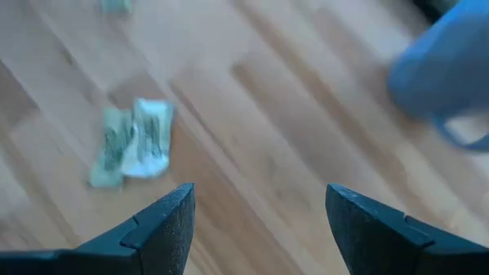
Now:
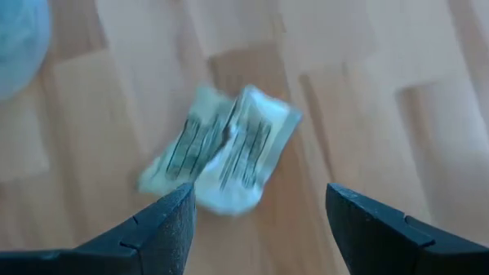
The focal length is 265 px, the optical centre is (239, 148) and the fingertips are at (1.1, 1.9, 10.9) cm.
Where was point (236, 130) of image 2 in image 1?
[137, 127]
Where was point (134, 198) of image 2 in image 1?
[92, 193]
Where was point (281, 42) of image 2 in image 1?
[147, 65]
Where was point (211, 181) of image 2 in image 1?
[133, 162]
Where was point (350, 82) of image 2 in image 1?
[198, 74]
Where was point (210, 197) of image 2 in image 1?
[134, 170]
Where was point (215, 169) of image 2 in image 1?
[132, 154]
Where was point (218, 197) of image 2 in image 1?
[140, 168]
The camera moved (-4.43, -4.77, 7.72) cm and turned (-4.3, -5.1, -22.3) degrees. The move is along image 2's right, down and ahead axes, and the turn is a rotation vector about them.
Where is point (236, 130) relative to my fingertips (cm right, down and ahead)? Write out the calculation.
Same point in image 1: (137, 127)
Lens distortion: small
Corrected for the turn = (137, 127) rotated by (4.3, 5.1, 22.3) degrees = (180, 76)
Shift in x = 180 - 236 = -56 px
Pixels from centre = 180 - 239 = -59 px
Depth = (focal length × move right - pixels from centre × move ahead) / shift = (265 × (-4.43) - (-59) × 7.72) / (-56) = (-1173.95 - (-455.48)) / (-56) = -718.47 / (-56) = 12.8 cm
Right of the camera = (x - centre x) × depth / focal length = (236 - 239) × 12.8 / 265 = -0.1 cm
Down from the camera = (y - centre y) × depth / focal length = (130 - 148) × 12.8 / 265 = -0.9 cm
From the fingertips = (right, down, depth) - fingertips = (-0.1, -0.9, 12.8) - (1.1, 1.9, 10.9) = (-1.2, -2.8, 1.9) cm
Would closing now pinch that exact spot? no
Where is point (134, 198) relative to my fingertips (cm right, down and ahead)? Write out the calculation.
Same point in image 1: (92, 193)
Lens distortion: small
Corrected for the turn = (92, 193) rotated by (4.3, 5.1, 22.3) degrees = (119, 120)
Shift in y = 120 - 198 = -78 px
Pixels from centre = 120 - 148 = -28 px
Depth = (focal length × move down - pixels from centre × move ahead) / shift = (265 × (-4.77) - (-28) × 7.72) / (-78) = (-1264.05 - (-216.16)) / (-78) = -1047.89 / (-78) = 13.4 cm
Right of the camera = (x - centre x) × depth / focal length = (134 - 239) × 13.4 / 265 = -5.3 cm
Down from the camera = (y - centre y) × depth / focal length = (198 - 148) × 13.4 / 265 = 2.5 cm
From the fingertips = (right, down, depth) - fingertips = (-5.3, 2.5, 13.4) - (1.1, 1.9, 10.9) = (-6.4, 0.6, 2.5) cm
Would closing now pinch that exact spot? no
